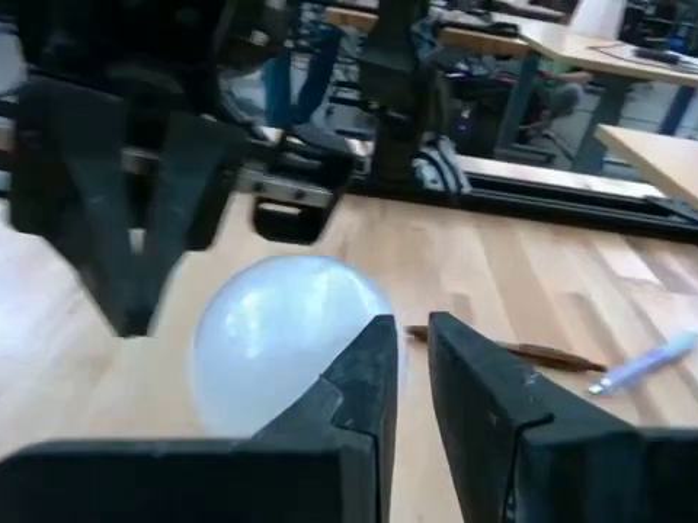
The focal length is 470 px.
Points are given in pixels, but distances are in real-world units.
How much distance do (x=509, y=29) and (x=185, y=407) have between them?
2092 millimetres

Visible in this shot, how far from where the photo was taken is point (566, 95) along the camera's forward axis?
3.04 metres

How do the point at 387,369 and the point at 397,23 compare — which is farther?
the point at 397,23

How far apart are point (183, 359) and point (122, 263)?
6.78 inches

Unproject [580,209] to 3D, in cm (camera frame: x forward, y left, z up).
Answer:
(52.1, -26.3, 5.8)

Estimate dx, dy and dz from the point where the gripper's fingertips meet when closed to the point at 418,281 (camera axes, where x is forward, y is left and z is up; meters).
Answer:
(0.284, -0.043, 0.002)

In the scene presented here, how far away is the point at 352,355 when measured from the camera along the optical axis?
3.18 inches

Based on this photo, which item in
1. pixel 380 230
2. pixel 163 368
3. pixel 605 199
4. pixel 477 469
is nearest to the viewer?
pixel 477 469

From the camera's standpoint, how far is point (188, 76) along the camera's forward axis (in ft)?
0.58

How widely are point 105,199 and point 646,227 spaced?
0.56 metres

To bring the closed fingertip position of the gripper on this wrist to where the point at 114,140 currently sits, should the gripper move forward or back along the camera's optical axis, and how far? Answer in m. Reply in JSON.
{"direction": "forward", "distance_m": 0.042}

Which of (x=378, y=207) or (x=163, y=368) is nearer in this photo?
(x=163, y=368)

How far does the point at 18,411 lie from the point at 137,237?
0.568 feet

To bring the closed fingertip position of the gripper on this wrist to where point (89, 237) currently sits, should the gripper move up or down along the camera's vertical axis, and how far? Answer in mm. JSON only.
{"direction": "up", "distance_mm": 25}

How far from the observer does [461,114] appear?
2.46 meters

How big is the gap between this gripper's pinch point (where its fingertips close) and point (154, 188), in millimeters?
99

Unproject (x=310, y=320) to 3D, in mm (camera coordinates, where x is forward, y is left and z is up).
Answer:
(118, 9, -15)

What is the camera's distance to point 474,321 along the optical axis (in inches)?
13.95

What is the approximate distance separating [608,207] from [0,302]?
0.59 m

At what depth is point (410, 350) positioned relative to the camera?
32.0 centimetres

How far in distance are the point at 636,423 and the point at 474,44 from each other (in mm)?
1803

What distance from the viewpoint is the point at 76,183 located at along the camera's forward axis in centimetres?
14.4

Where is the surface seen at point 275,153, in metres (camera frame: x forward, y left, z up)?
(0.204, 0.031, 0.047)

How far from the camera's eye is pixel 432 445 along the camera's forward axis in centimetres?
25.9

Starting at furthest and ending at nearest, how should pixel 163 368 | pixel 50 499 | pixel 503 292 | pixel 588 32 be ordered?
1. pixel 588 32
2. pixel 503 292
3. pixel 163 368
4. pixel 50 499

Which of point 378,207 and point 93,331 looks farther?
point 378,207

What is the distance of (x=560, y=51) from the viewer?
5.370 ft
